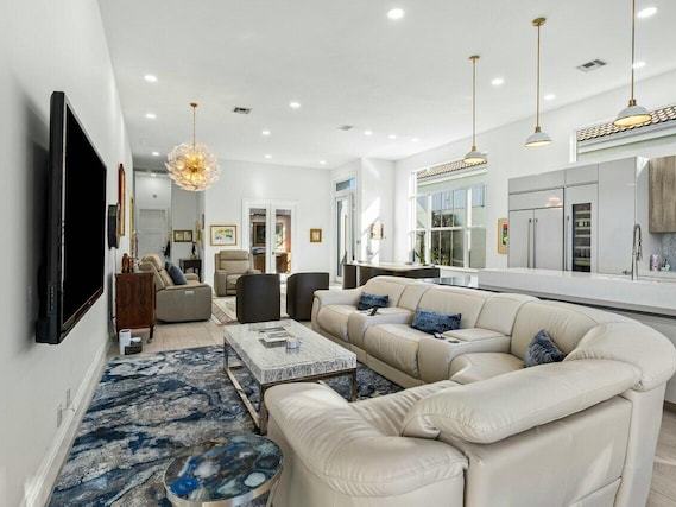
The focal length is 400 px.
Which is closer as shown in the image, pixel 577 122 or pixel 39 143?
pixel 39 143

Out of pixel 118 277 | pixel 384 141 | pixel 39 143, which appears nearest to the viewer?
pixel 39 143

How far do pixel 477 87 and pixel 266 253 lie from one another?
692 cm

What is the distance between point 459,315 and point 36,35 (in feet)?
10.7

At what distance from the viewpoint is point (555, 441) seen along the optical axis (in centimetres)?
132

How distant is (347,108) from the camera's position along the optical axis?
20.5ft

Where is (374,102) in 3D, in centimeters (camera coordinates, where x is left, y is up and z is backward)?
(-55, 224, -596)

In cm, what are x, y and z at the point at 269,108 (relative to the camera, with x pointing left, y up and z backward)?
(106, 225, -627)

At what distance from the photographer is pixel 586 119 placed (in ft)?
18.5

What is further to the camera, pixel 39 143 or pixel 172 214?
pixel 172 214

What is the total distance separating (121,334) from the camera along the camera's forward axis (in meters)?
4.47

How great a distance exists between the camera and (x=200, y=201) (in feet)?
36.8

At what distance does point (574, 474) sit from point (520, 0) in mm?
3640

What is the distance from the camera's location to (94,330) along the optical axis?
12.4 ft

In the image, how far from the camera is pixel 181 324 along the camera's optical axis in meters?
6.03

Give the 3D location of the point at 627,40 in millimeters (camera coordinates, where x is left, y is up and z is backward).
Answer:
(-2935, 2153, -4003)

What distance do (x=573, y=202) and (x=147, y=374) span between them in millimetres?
5371

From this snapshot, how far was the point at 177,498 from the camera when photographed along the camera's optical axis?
1.21 m

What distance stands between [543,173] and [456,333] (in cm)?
367

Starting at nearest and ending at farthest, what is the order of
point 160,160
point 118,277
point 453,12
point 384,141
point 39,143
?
point 39,143, point 453,12, point 118,277, point 384,141, point 160,160

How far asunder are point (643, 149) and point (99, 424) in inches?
255

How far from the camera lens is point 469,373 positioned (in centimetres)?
243

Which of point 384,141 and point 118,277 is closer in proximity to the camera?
point 118,277
